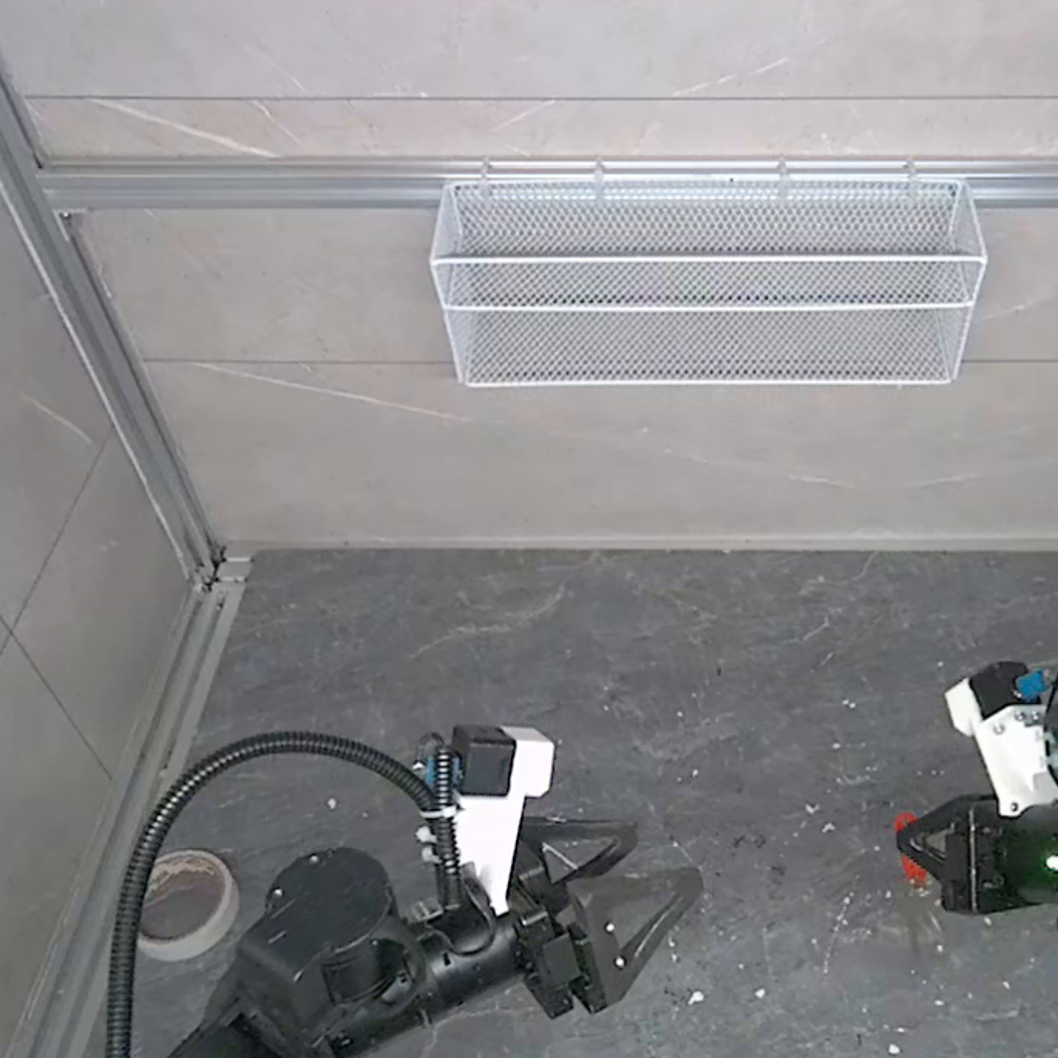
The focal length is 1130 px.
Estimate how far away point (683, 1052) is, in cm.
88.8
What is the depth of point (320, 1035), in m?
0.51
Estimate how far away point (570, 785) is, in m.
1.04
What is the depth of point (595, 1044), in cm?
88.7
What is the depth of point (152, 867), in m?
0.49
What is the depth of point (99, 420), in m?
1.08
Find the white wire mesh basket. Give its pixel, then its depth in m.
(851, 297), 0.897 m
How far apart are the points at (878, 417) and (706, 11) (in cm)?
42.7
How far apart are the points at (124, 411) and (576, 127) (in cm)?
51.8
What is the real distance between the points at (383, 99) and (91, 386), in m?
0.41
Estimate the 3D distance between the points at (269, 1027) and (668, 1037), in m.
0.42
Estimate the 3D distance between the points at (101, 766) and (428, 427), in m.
0.45
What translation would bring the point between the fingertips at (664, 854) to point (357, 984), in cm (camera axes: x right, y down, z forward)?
-13.9, 3.6, -12.7
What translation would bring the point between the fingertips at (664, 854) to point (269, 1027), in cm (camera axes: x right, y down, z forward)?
-18.7, 6.3, -10.6
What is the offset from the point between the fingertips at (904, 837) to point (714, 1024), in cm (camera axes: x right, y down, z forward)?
-12.5, 17.3, 14.0
